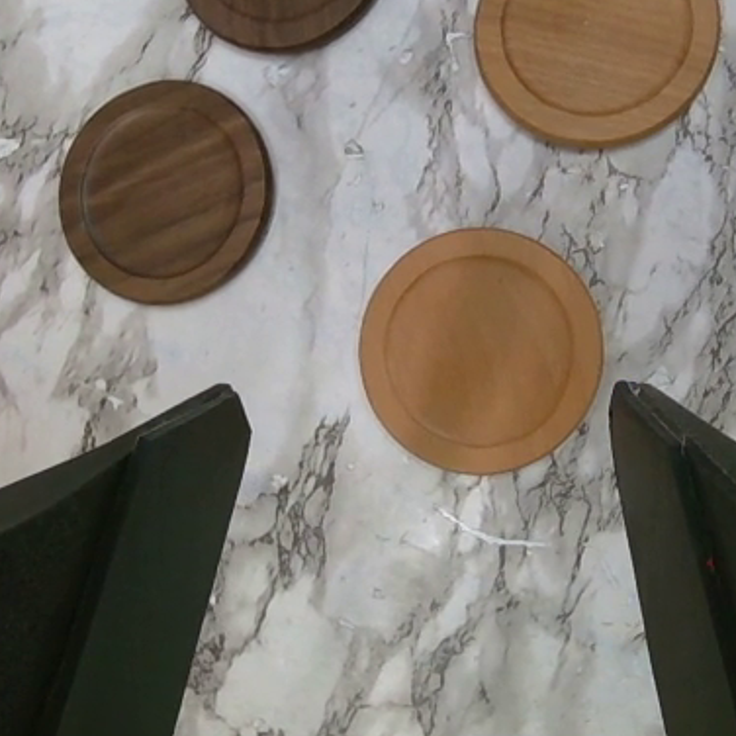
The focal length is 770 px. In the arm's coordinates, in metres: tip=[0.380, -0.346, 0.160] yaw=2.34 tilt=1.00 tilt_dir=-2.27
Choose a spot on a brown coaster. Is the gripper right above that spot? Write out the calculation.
Brown coaster: pixel (480, 333)
Going straight down, the gripper lands at: (497, 397)
Error right in the picture ~ -0.006 m
Error up in the picture ~ 0.024 m
Picture right, in the arm's axes = (cos(yaw), sin(yaw)) = (cos(2.34), sin(2.34)) = (-0.696, 0.718)
Picture up, in the arm's axes = (-sin(yaw), cos(yaw)) = (-0.718, -0.696)
Move = error right * picture right + error up * picture up = -0.006 * (-0.696, 0.718) + 0.024 * (-0.718, -0.696) = (-0.013, -0.021) m
New position = tip + move = (0.380, -0.346) + (-0.013, -0.021) = (0.367, -0.367) m
Length of the move = sqrt((-0.013)**2 + (-0.021)**2) = 0.025 m
Lined up (within 0.02 m)? 0.025 >= 0.02, so no
